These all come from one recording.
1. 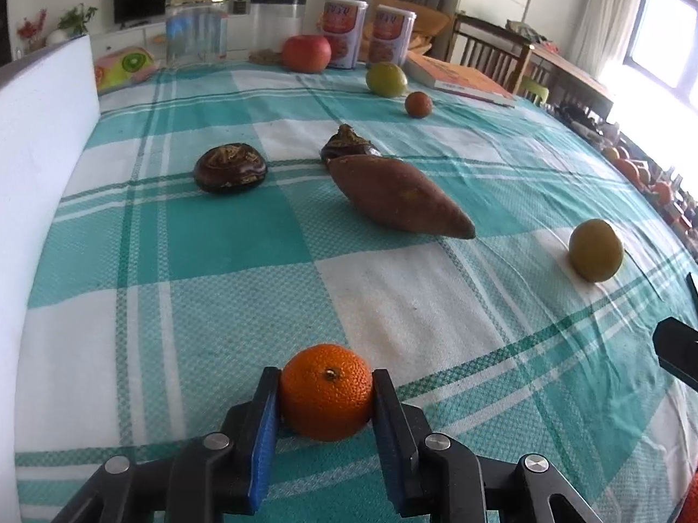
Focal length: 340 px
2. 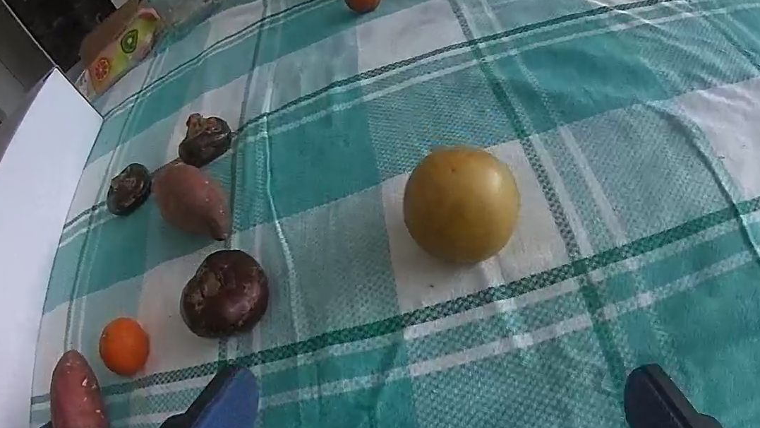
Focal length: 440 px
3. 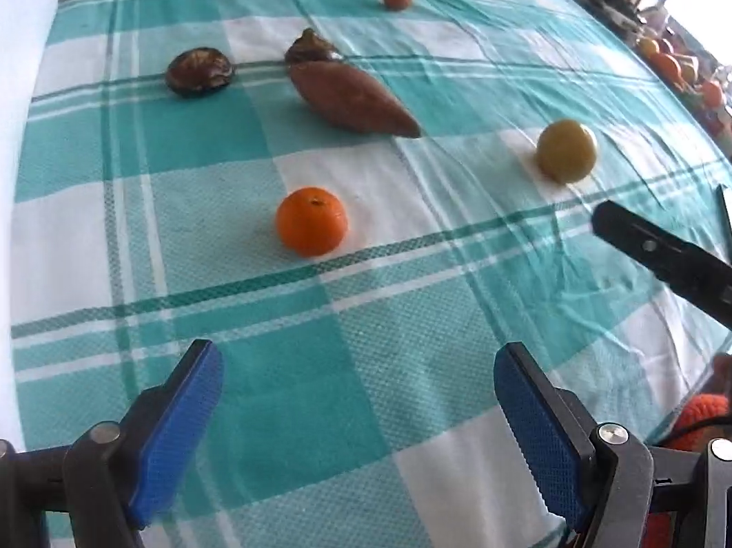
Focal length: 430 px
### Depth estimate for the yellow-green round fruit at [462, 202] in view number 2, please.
Approx. 16.4 centimeters.

